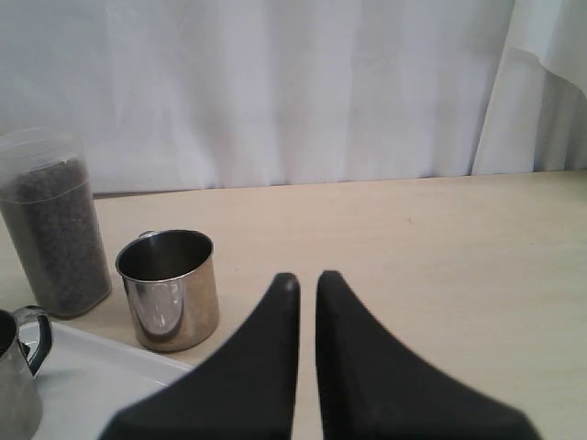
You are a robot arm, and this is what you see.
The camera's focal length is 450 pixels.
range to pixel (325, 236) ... 58.1 centimeters
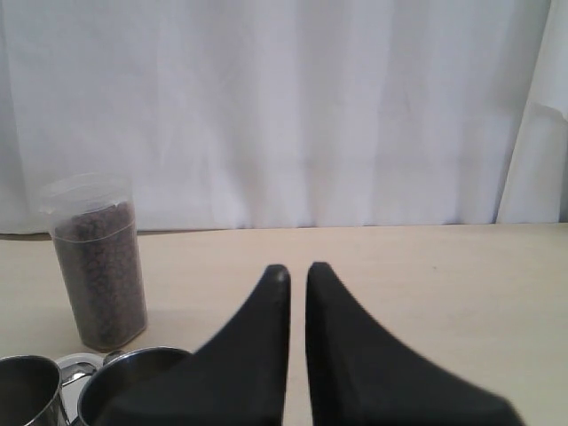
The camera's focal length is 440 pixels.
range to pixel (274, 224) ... 73.7 centimeters
